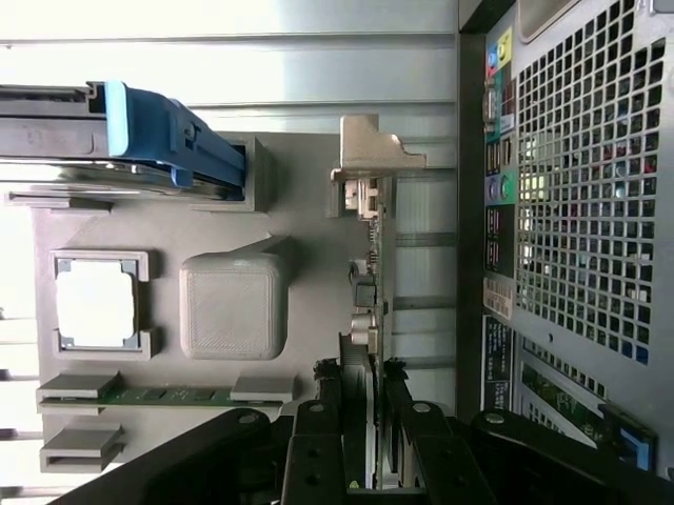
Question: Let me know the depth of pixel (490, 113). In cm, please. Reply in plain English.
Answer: Pixel (490, 113) lies at roughly 22 cm from the camera.

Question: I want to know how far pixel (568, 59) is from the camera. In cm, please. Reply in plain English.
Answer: Pixel (568, 59) is at a depth of 16 cm.

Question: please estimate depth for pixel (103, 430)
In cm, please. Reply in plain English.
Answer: The range from the camera to pixel (103, 430) is 26 cm.

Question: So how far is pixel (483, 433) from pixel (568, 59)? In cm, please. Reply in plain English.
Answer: The vector from pixel (483, 433) to pixel (568, 59) has a length of 14 cm.

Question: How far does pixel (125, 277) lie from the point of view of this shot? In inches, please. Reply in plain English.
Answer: Pixel (125, 277) lies at roughly 9 in from the camera.

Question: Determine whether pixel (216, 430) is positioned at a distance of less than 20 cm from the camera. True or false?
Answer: true

